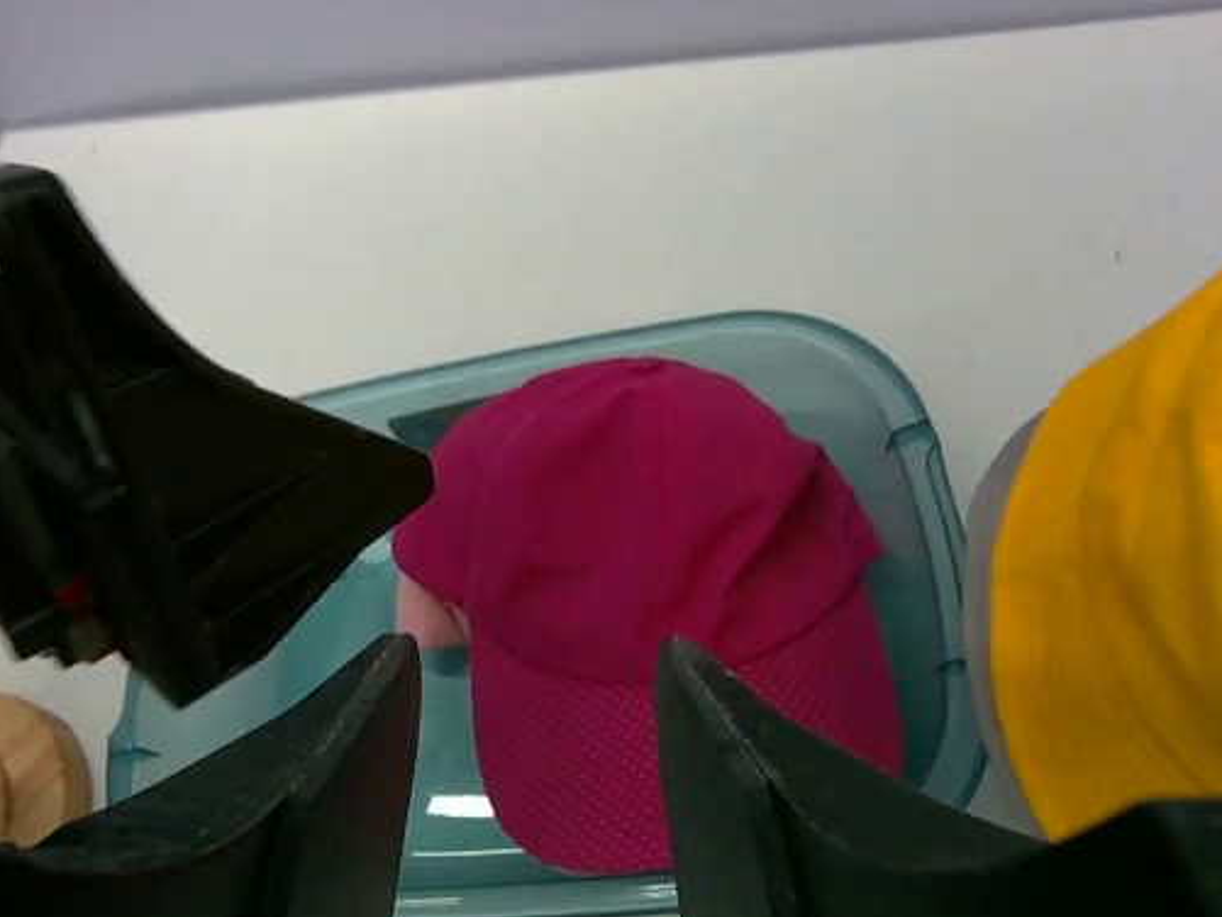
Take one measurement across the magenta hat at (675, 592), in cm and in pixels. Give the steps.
True size ≈ 19.0 cm
Edges: (469, 680), (880, 507)
Apparent size = √((880 - 469)² + (680 - 507)²) = 446 px
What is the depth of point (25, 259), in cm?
14.6
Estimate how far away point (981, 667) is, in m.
0.303
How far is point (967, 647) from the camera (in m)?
0.310
